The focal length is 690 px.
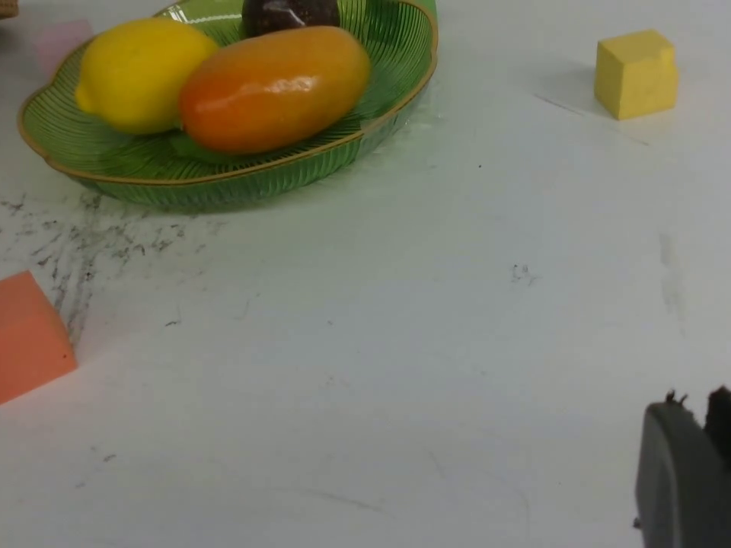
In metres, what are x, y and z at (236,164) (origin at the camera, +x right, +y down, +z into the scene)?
(-0.074, -0.063, 0.407)

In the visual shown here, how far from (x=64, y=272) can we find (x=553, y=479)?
265 millimetres

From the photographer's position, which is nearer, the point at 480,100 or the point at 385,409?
the point at 385,409

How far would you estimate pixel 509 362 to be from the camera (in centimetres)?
27.7

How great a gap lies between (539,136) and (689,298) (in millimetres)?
143

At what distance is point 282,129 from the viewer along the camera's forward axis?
0.376 meters

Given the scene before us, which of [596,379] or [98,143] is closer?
[596,379]

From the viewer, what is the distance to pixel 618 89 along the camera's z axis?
37.9 cm

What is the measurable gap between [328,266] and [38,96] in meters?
0.223

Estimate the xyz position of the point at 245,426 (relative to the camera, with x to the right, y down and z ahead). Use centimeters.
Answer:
(-4.7, 6.0, 27.7)

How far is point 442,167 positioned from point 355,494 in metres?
0.200

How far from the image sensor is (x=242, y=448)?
26.9 centimetres

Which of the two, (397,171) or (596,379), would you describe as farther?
(397,171)

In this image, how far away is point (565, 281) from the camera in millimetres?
304

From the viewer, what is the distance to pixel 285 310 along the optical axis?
1.053 ft

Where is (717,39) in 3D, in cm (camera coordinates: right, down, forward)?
(22.8, -15.2, 43.5)

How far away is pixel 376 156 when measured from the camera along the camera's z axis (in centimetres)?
40.1

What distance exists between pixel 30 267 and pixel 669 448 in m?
0.358

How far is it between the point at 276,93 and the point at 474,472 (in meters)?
0.222

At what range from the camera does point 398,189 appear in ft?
1.232

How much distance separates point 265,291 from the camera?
1.090 feet
